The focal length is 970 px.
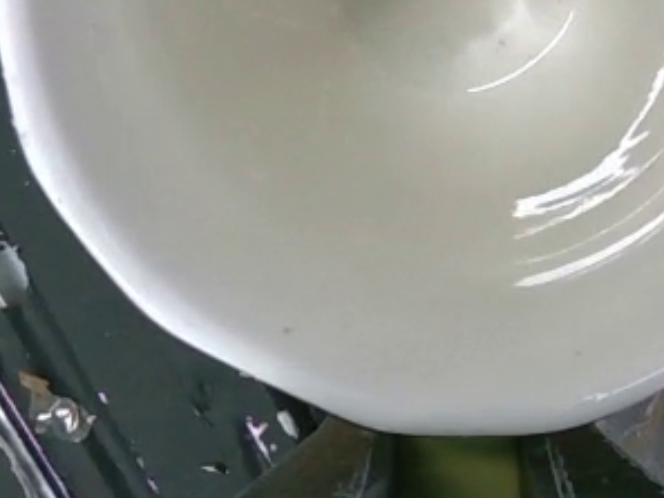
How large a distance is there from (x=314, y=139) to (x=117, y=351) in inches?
5.53

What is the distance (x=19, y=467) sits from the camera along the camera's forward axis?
0.25 m

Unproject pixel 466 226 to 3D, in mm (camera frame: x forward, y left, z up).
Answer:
(108, -15, 3)

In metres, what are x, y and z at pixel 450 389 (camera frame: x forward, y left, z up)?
(0.093, -0.012, -0.014)

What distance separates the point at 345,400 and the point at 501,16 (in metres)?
0.06

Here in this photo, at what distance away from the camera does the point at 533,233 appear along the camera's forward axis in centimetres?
10.6

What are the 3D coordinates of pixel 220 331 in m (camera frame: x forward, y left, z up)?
(0.092, 0.010, -0.008)

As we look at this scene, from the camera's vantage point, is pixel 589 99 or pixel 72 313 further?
pixel 72 313

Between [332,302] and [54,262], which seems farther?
[54,262]

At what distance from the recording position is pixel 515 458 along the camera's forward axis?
4.09 inches

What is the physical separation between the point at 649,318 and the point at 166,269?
1.83 inches

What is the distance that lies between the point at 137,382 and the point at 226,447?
1.05 inches

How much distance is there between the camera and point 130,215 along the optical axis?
9.2 centimetres

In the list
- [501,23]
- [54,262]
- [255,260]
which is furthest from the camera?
[54,262]

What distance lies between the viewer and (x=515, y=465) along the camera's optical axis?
10.4 cm

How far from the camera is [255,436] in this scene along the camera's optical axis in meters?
0.24

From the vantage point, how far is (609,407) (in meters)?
0.09

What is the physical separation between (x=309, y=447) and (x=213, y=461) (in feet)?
0.48

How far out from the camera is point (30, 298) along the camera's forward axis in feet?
0.79

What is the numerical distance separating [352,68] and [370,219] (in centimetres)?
2.4

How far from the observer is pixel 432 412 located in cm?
9.3

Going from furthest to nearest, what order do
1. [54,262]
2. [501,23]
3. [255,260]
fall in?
[54,262], [501,23], [255,260]
